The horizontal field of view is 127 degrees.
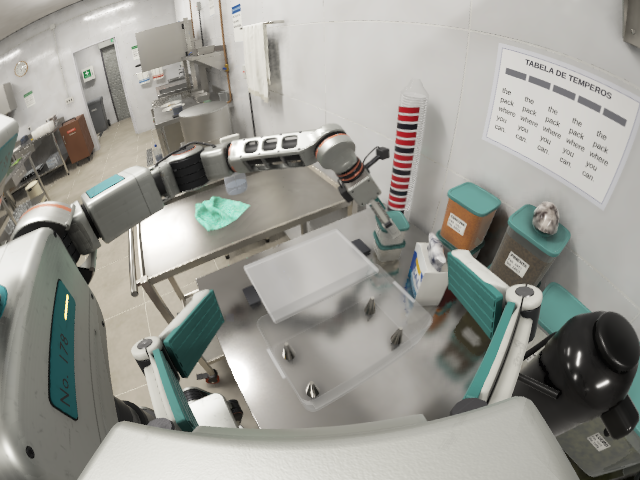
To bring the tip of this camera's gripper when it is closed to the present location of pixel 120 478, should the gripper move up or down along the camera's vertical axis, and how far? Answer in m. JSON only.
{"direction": "down", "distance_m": 0.017}

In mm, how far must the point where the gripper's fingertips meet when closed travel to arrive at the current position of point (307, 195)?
1012

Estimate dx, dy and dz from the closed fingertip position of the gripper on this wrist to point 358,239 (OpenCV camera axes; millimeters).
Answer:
(109, -32, 690)

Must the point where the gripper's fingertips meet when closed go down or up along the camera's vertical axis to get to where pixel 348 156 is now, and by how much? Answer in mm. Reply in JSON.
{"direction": "up", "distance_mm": 202}

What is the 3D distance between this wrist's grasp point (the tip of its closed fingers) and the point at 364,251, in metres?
0.661

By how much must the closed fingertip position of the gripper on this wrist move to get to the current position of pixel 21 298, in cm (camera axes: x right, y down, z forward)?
(-35.5, 3.8, 3.3)

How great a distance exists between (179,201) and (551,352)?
1323mm

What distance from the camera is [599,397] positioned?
6.68 inches

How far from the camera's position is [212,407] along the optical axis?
757 millimetres

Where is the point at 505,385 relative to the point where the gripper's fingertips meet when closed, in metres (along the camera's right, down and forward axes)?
(0.050, 0.014, -0.103)

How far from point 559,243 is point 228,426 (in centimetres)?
96.6

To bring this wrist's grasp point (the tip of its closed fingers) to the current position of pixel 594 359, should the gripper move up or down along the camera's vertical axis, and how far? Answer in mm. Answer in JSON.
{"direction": "down", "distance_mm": 96}

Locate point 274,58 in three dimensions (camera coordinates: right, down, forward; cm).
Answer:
(-24.1, -96.1, 131.0)

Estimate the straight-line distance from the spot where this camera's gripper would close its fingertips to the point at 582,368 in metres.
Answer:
0.295

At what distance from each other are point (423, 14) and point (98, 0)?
233.47 inches

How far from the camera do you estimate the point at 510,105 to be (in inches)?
18.91

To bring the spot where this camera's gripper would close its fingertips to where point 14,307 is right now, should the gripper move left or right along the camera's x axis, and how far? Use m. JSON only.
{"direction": "left", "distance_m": 0.352}

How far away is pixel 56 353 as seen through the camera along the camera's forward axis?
23.2cm

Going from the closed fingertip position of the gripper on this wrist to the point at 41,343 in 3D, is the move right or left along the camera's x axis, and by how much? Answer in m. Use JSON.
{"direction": "left", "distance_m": 0.330}

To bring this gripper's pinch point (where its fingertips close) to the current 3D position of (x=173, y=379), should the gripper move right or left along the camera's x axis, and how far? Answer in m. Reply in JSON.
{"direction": "left", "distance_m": 0.068}
